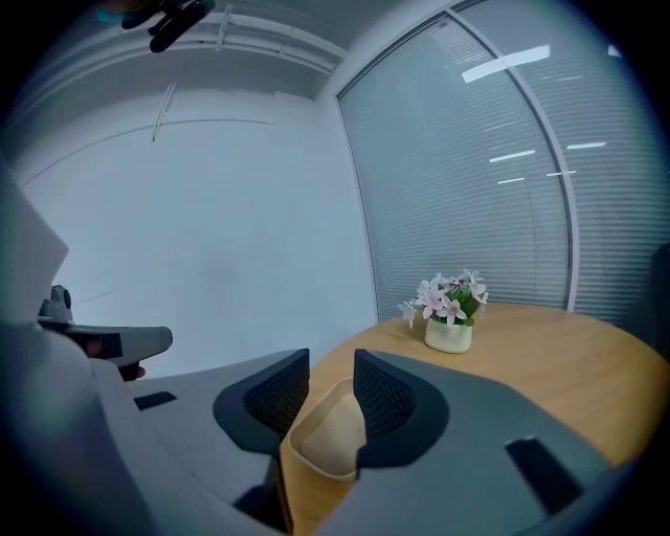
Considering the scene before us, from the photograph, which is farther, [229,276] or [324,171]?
[324,171]

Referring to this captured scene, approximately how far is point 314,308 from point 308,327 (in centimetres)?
14.3

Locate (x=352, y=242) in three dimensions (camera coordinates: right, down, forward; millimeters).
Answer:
(127, -195, 1144)

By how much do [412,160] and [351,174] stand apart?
1.464 feet

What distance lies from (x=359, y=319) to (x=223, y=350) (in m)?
0.968

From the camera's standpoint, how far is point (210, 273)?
741 millimetres

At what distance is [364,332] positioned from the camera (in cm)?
52.0

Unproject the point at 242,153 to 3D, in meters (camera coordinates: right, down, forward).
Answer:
(-0.600, -0.751, 0.804)

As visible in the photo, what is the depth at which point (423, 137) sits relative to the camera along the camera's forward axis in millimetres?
608

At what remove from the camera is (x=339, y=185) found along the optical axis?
3.785 feet

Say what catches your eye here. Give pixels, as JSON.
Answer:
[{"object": "blind-covered glass partition", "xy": [492, 177]}]

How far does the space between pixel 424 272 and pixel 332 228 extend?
70.5 centimetres

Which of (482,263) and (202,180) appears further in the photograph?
(202,180)

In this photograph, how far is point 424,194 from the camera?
2.298 feet

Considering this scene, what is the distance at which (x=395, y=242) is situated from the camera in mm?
903

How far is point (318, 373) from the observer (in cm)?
35.5

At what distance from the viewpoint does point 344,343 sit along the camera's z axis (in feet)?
1.543

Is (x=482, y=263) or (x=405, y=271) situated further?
(x=405, y=271)
